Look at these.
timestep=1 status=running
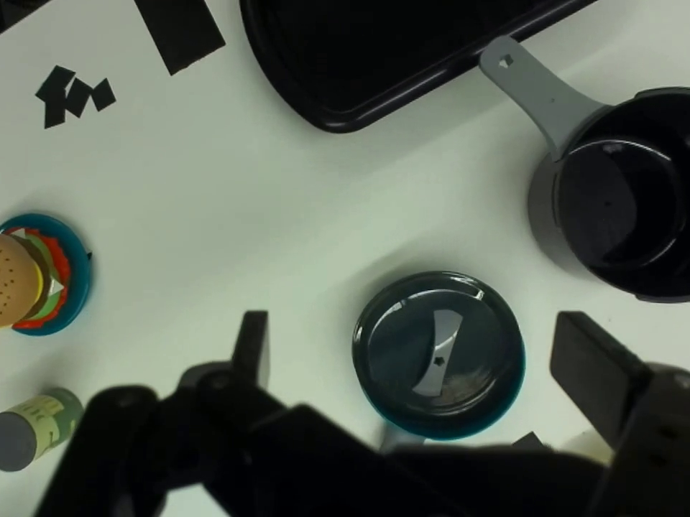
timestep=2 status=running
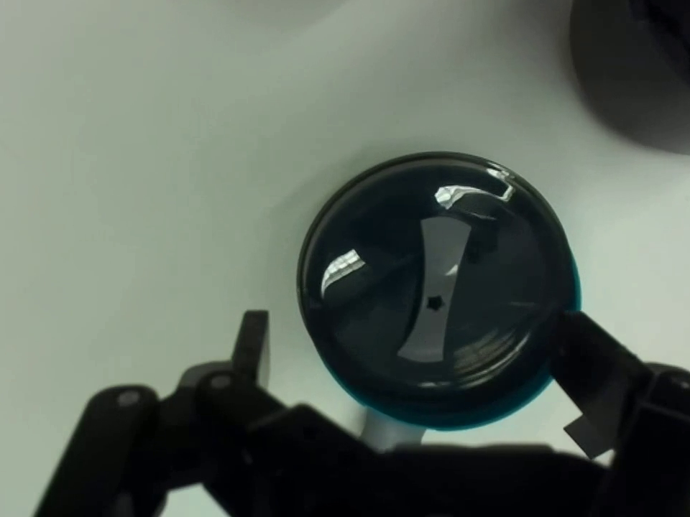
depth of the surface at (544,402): 25 cm
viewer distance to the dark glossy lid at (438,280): 22 cm
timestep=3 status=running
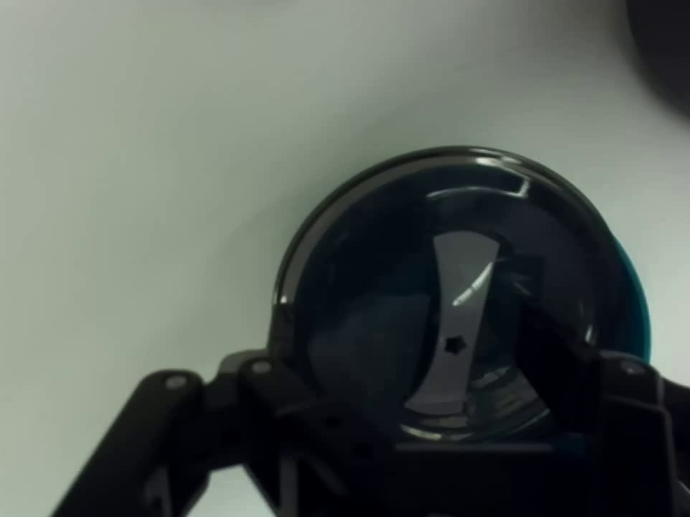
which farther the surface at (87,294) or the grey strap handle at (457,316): the surface at (87,294)
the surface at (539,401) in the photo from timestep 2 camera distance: 25 cm
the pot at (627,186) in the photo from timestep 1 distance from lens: 37 cm
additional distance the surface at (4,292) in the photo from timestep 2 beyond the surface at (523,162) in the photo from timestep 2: 4 cm
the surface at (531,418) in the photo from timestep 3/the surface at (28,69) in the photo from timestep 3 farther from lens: the surface at (28,69) in the photo from timestep 3
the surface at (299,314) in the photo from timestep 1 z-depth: 40 cm
